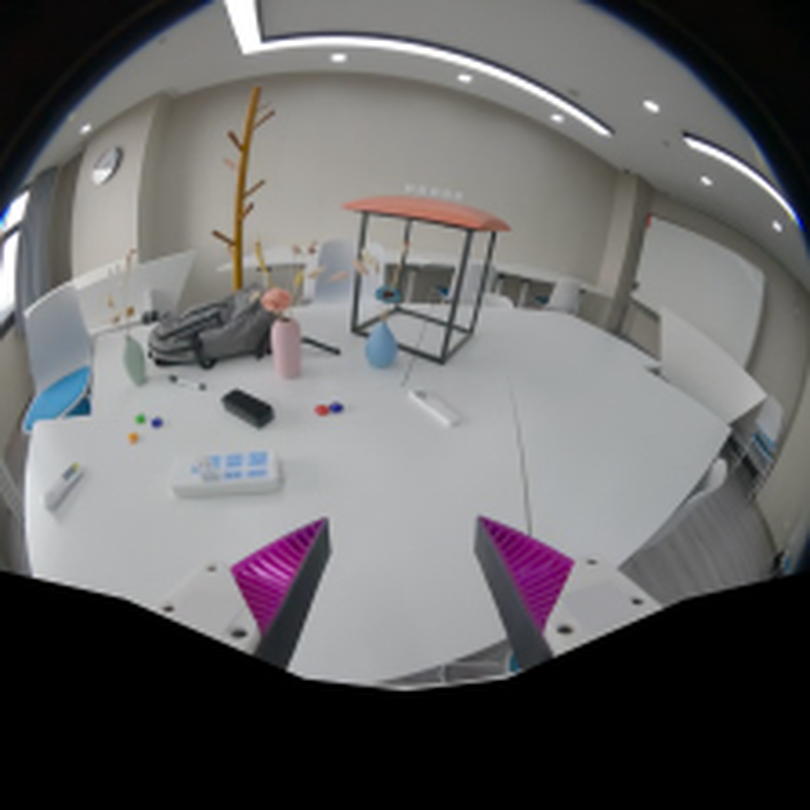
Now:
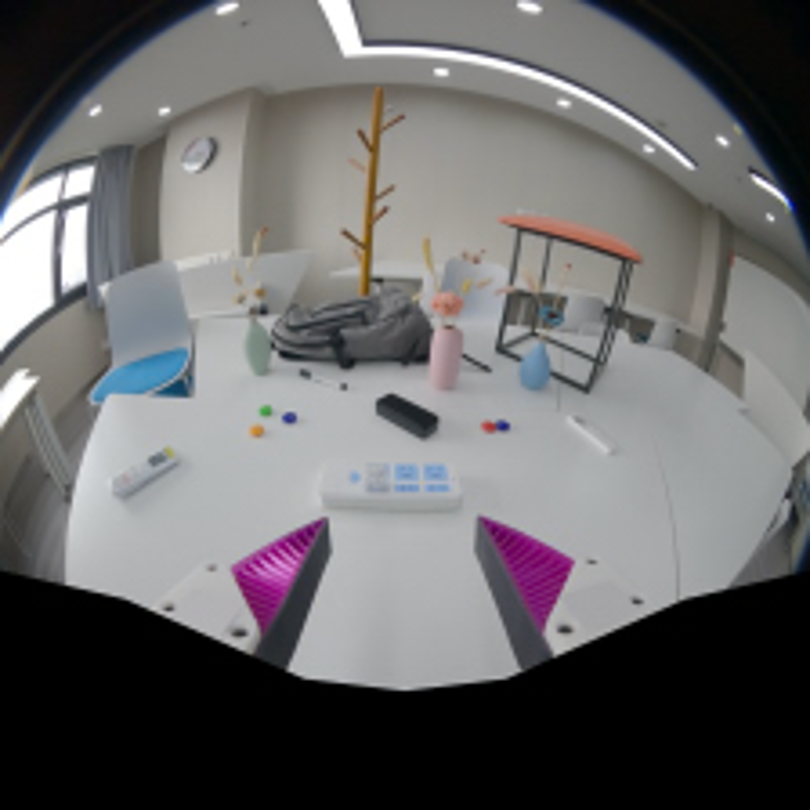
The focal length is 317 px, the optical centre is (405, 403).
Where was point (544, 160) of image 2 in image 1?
[437, 135]
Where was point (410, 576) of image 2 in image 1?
[236, 551]
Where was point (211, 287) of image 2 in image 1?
[110, 299]
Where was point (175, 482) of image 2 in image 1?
[82, 491]
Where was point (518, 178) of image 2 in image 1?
[409, 155]
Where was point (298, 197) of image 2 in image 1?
[191, 194]
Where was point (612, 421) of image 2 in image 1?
[465, 391]
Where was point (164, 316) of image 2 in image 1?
[70, 338]
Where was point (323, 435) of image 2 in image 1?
[180, 435]
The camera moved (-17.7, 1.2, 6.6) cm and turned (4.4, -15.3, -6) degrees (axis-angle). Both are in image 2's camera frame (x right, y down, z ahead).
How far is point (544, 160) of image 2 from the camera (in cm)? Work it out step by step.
In image 1: (437, 135)
Lens distortion: too large to triangulate
Depth ≈ 206.4 cm
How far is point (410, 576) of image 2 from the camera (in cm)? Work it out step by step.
In image 1: (236, 551)
Lens distortion: too large to triangulate
Depth ≈ 36.3 cm
